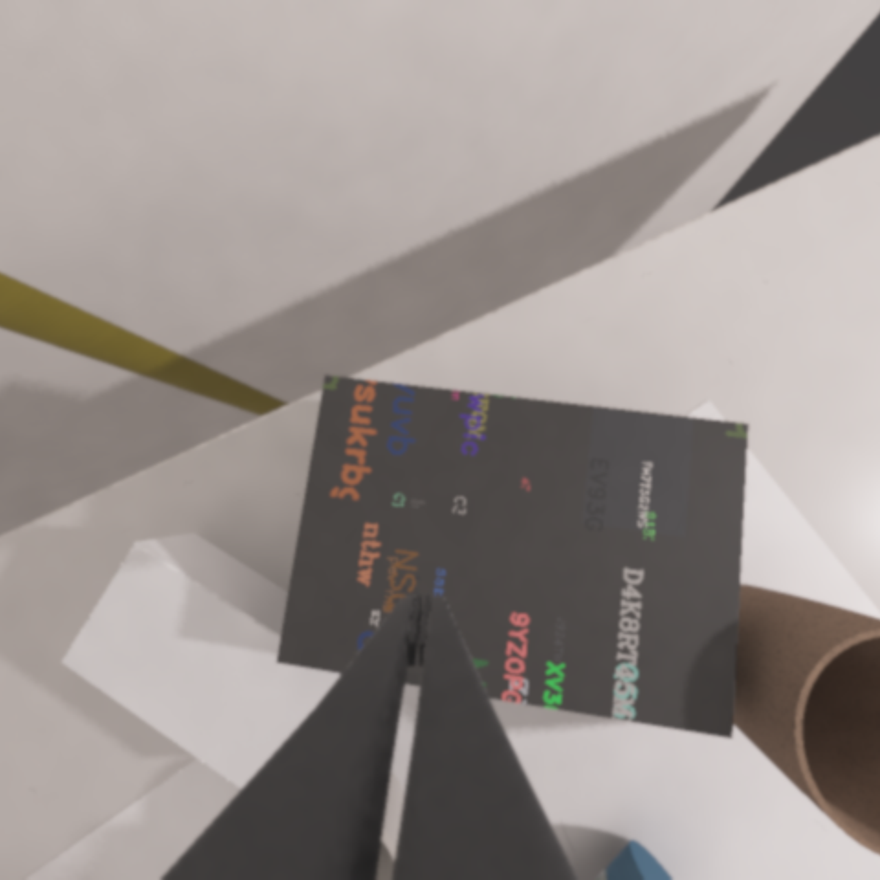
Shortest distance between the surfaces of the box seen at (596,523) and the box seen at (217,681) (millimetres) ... 4
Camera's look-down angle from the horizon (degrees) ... 82
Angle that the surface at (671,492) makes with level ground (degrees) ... 0
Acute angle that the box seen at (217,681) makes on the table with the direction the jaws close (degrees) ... 30
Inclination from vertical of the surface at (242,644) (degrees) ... 90
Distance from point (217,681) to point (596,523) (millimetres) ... 166
